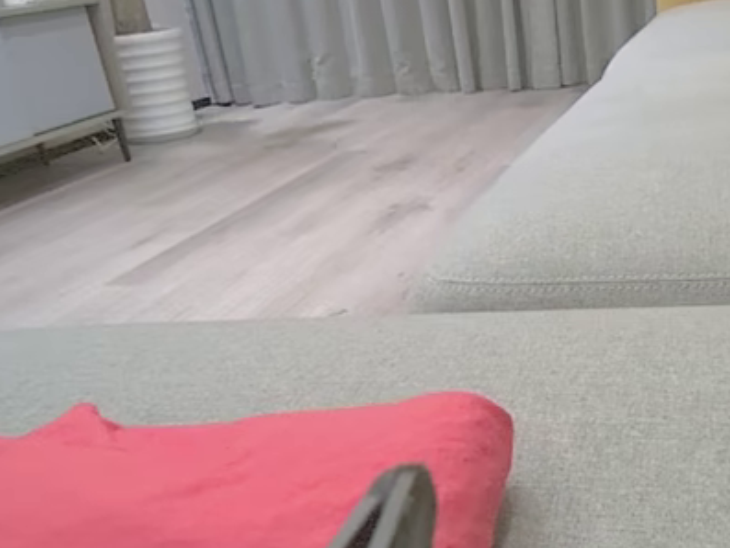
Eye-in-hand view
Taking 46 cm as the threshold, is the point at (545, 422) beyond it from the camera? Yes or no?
No
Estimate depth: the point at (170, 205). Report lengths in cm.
264.6 cm
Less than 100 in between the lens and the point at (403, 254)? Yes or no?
Yes
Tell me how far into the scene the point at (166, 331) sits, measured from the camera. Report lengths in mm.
555 mm
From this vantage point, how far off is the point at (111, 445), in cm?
32.8 cm
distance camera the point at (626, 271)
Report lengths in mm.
646 mm
